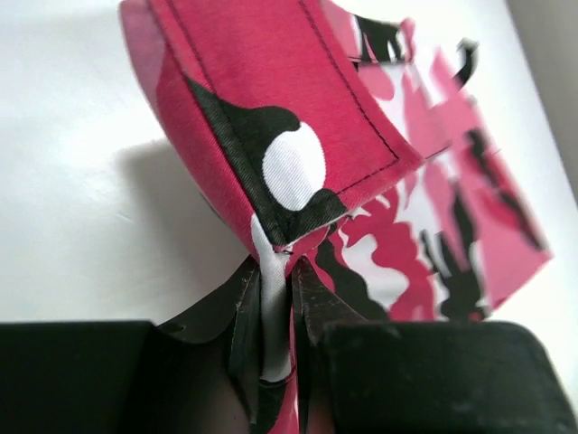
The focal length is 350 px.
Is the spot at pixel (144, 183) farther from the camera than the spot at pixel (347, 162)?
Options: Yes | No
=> Yes
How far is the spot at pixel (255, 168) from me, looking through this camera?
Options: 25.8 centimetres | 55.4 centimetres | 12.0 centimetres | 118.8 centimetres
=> 12.0 centimetres
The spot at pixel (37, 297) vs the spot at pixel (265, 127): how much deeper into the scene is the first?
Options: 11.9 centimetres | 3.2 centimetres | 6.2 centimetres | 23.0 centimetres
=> 6.2 centimetres
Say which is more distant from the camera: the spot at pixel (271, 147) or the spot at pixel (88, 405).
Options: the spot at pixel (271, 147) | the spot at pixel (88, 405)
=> the spot at pixel (271, 147)
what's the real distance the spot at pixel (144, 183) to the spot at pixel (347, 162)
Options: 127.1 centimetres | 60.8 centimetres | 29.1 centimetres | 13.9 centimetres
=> 13.9 centimetres
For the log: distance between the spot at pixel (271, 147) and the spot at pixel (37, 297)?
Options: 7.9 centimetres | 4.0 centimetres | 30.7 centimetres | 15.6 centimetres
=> 15.6 centimetres
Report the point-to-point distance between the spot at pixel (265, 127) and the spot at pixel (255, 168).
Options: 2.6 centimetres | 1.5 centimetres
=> 1.5 centimetres
